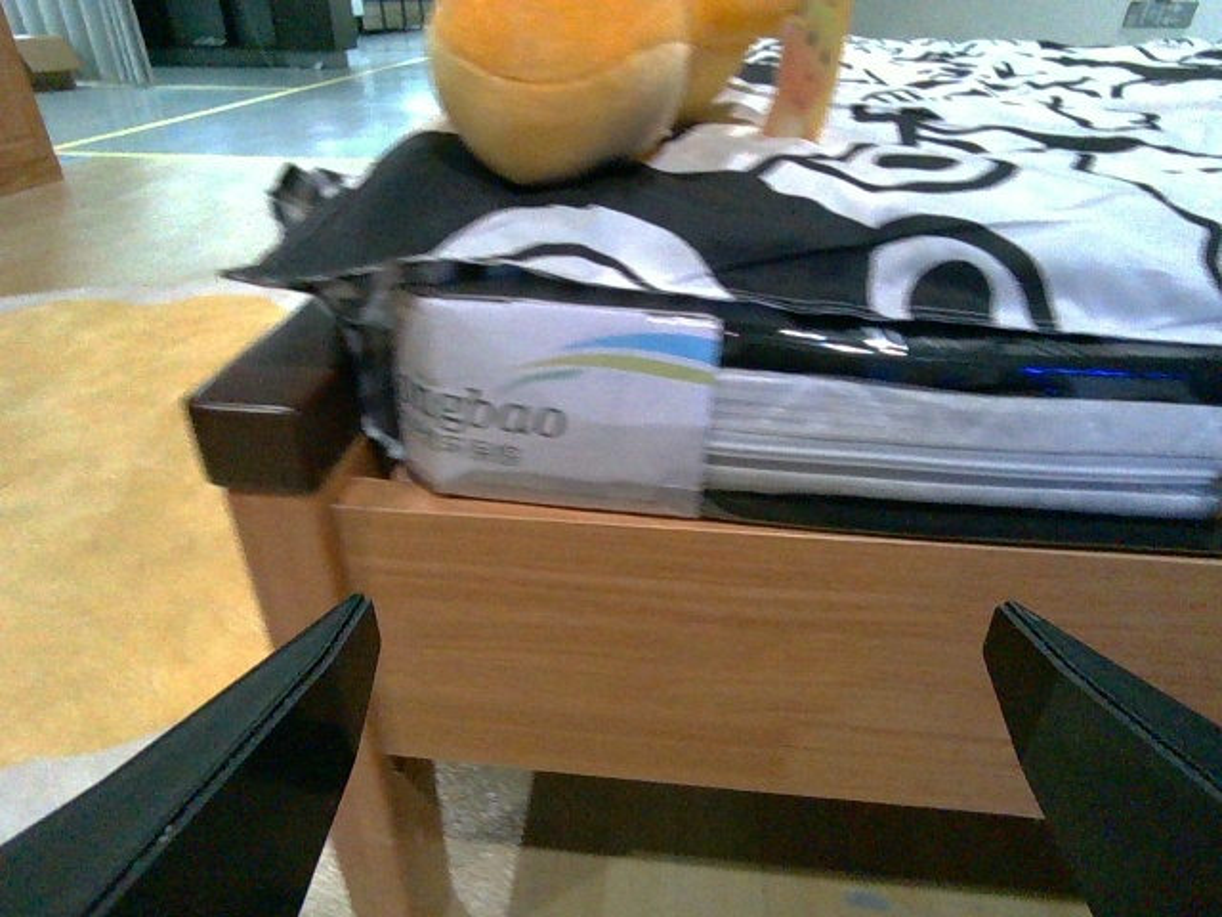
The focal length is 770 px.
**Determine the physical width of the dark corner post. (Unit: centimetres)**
6.2

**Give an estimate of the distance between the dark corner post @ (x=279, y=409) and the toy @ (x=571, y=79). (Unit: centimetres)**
14.9

